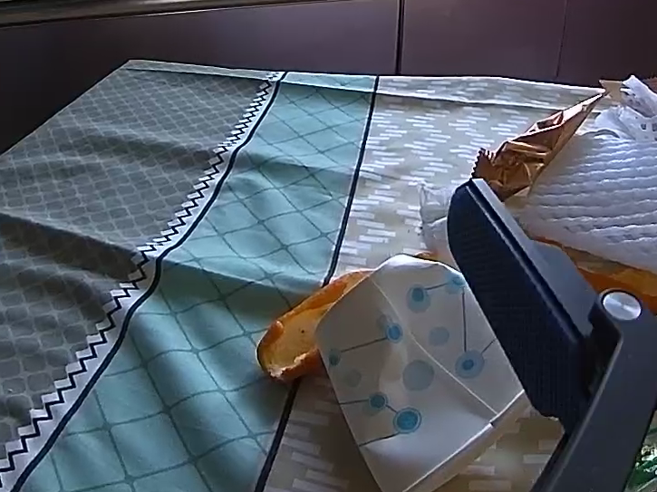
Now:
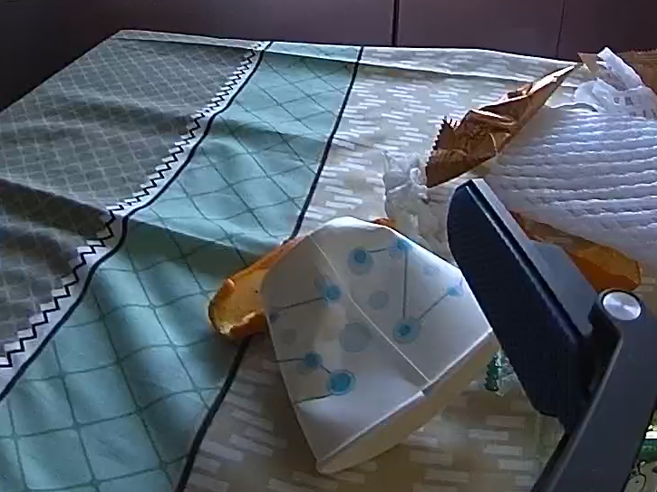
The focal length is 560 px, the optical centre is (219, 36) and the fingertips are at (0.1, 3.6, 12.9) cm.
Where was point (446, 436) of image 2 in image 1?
[502, 463]
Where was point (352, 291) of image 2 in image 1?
[413, 329]
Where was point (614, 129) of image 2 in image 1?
[645, 155]
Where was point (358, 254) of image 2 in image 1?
[416, 292]
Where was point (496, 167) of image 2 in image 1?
[532, 197]
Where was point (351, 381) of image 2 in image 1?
[418, 418]
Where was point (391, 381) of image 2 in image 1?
[458, 416]
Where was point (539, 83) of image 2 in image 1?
[569, 112]
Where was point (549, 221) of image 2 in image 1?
[588, 248]
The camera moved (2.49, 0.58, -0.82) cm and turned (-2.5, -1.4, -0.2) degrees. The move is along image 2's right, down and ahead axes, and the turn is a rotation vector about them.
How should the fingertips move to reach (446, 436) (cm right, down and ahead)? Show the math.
Match in image 1: (502, 463)
Lens distortion: too large to triangulate
Depth ≈ 15.5 cm
Right of the camera ≈ 8.4 cm
Down from the camera ≈ 14.8 cm
Offset = (right, down, depth) - fingertips = (8.4, 14.8, 15.5) - (0.1, 3.6, 12.9) = (8.3, 11.2, 2.6) cm
Between the fingers? no
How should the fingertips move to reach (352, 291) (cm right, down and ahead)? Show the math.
Match in image 1: (413, 329)
Lens distortion: too large to triangulate
Depth ≈ 17.9 cm
Right of the camera ≈ 4.7 cm
Down from the camera ≈ 9.0 cm
Offset = (right, down, depth) - fingertips = (4.7, 9.0, 17.9) - (0.1, 3.6, 12.9) = (4.6, 5.4, 5.0) cm
Between the fingers? no
